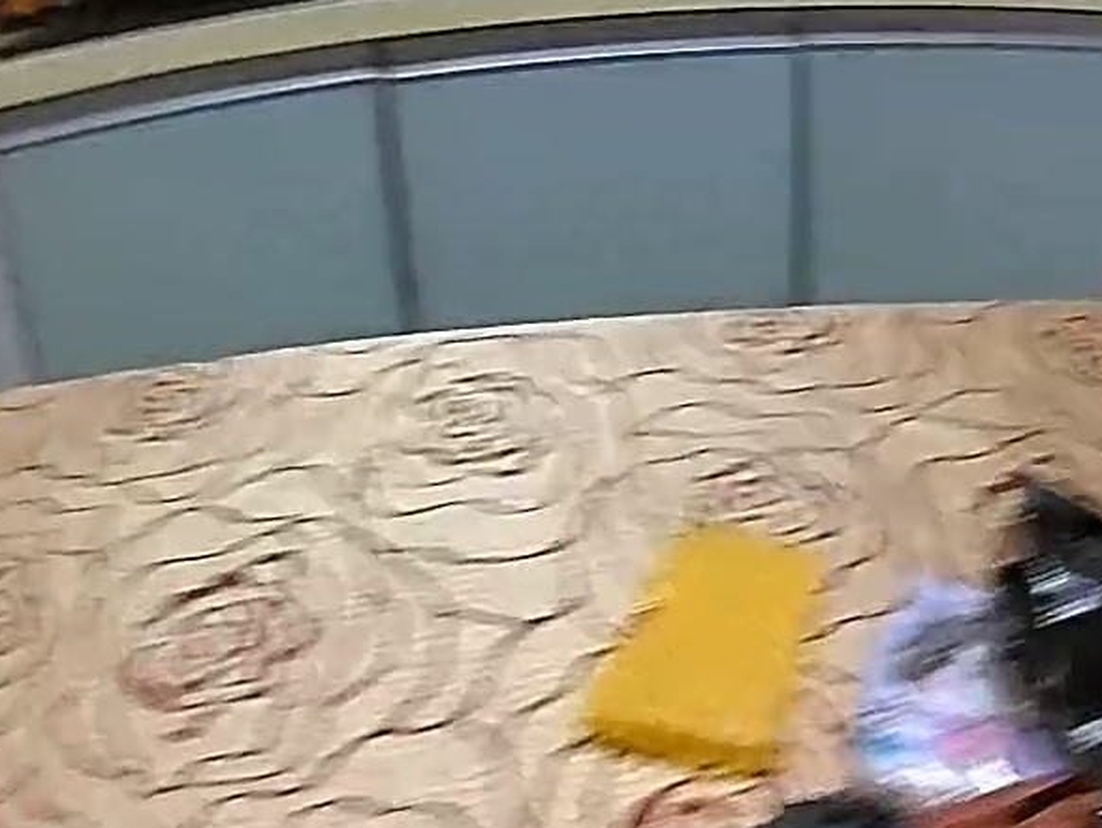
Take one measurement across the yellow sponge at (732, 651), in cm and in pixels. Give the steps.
Real span ≈ 4.3 cm
Edges: (631, 626), (797, 667)
Span in the image = √((797 - 631)² + (667 - 626)²) = 171 px
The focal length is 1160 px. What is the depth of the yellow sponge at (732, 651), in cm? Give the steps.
Depth = focal length × real span / span in the image = 1160 × 4.3 / 171 = 29.2 cm
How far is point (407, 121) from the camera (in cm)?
90.6
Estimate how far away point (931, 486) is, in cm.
37.6
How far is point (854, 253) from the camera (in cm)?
105.7
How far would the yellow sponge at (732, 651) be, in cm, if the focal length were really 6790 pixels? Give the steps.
Depth = focal length × real span / span in the image = 6790 × 4.3 / 171 = 170.7 cm
